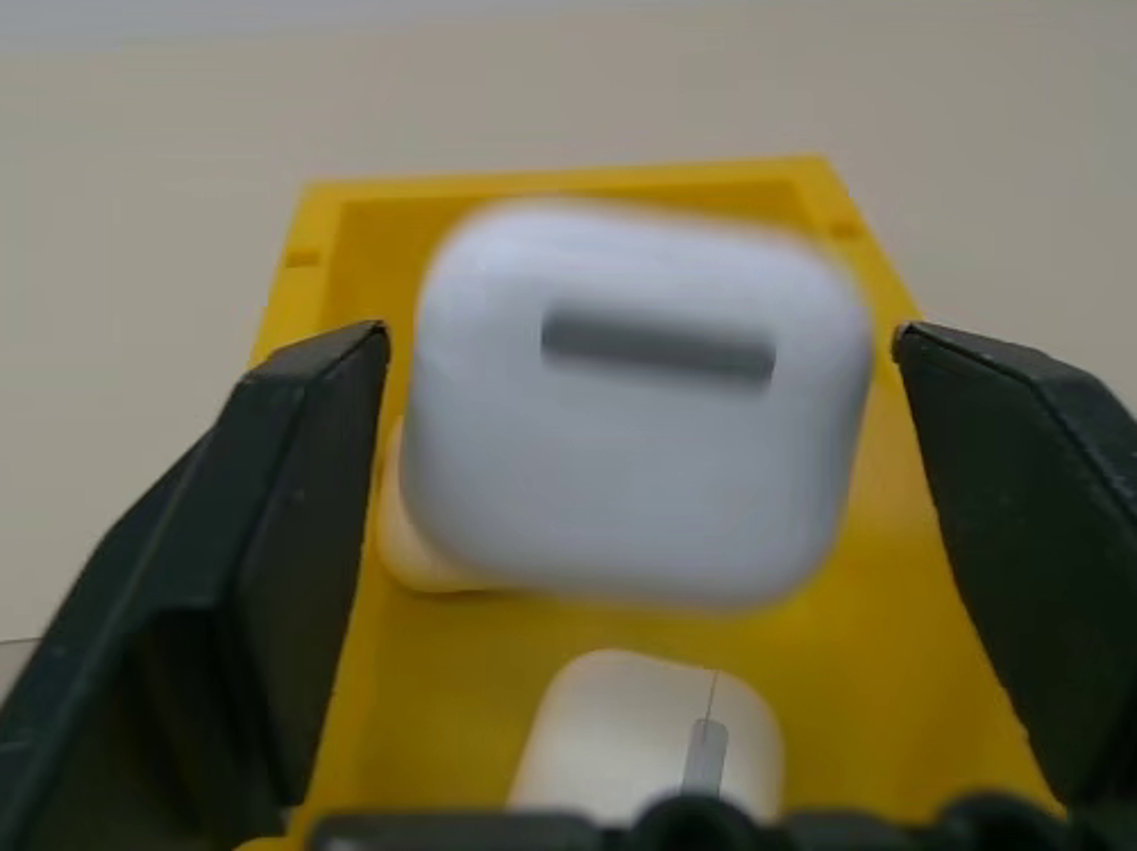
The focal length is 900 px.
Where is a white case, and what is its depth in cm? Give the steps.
Position in the image: (625, 425)
Opposite edges: (408, 385), (863, 421)
Span in the image = √((863 - 408)² + (421 - 385)²) = 456 px
Actual span ≈ 4.8 cm
Distance from the camera = focal length · actual span / span in the image = 900 · 4.8 / 456 = 9.5 cm
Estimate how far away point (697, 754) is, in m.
0.14
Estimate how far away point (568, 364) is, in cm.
9.1
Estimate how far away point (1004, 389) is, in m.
0.08
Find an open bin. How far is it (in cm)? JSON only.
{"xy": [337, 228], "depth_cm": 20.5}
